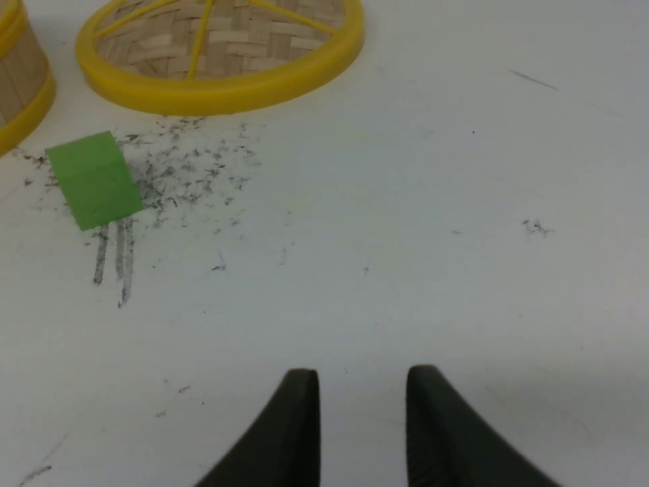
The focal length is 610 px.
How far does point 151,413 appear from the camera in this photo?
24.7 cm

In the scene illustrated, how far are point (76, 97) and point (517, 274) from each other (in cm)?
32.6

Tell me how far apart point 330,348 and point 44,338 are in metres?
0.13

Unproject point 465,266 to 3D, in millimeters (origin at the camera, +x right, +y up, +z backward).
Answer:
(68, -11, -293)

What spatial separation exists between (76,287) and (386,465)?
0.569 feet

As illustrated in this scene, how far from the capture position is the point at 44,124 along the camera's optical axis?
413 millimetres

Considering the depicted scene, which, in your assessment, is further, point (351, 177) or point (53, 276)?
point (351, 177)

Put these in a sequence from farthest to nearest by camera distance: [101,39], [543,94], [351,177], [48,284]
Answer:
1. [101,39]
2. [543,94]
3. [351,177]
4. [48,284]

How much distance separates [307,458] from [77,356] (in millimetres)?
202

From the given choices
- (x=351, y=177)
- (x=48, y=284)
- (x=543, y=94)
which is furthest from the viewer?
(x=543, y=94)

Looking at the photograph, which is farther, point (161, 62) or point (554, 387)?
point (161, 62)

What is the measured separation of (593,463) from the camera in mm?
219

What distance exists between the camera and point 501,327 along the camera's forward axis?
266 mm

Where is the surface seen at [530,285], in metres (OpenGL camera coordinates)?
(0.095, -0.020, -0.282)

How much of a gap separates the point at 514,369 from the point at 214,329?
13.1 centimetres

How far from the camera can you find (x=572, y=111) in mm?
383

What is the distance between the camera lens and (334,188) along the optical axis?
0.34 meters

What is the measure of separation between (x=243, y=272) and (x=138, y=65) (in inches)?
7.95

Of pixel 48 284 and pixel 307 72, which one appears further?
pixel 307 72

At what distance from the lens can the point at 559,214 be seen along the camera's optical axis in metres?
0.32

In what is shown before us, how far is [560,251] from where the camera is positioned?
29.7cm

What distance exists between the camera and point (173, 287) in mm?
297

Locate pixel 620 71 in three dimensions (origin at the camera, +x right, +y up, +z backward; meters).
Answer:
(0.200, 0.116, -0.414)
